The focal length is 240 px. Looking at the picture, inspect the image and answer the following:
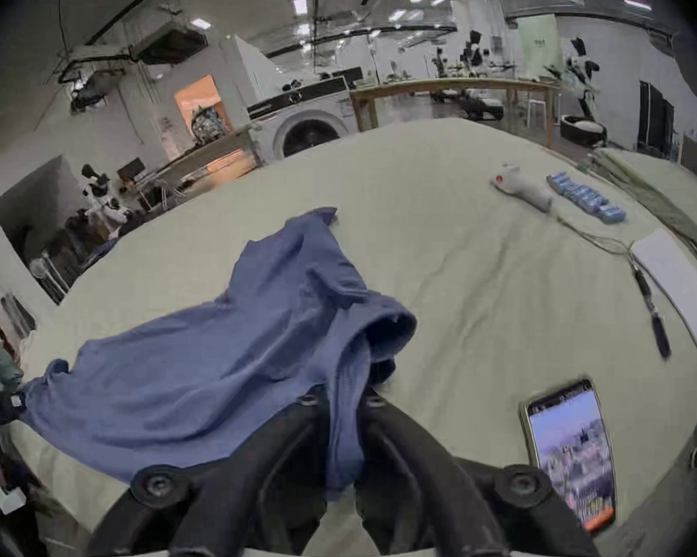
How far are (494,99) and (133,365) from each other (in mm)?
4855

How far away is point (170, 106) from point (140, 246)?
21.702ft

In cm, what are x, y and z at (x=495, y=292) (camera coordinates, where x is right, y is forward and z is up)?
(15.6, 23.0, -1.4)

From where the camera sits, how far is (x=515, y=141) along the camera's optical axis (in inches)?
21.49

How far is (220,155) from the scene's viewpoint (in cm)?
135.8

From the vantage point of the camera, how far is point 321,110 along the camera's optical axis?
3.872ft

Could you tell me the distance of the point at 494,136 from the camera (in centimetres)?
60.0

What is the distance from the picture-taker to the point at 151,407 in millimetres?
156

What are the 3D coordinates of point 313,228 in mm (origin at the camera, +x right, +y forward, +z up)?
(-49, 331, 70)

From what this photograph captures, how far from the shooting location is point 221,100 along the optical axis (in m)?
4.444

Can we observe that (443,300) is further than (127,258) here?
No

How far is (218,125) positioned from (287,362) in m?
1.776

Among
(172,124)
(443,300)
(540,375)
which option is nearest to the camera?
(540,375)

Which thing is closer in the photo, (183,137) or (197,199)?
(197,199)

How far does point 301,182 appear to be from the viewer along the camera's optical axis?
0.605 metres

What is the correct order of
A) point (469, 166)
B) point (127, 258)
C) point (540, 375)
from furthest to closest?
point (127, 258), point (469, 166), point (540, 375)

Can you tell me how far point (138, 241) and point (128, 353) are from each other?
822 mm

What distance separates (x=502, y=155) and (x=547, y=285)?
0.443 m

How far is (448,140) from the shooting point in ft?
2.015

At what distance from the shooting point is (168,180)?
1.368 m

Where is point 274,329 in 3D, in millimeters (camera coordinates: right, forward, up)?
(-64, 204, -45)

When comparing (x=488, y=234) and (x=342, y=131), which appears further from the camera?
(x=342, y=131)

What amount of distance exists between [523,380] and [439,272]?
150 millimetres
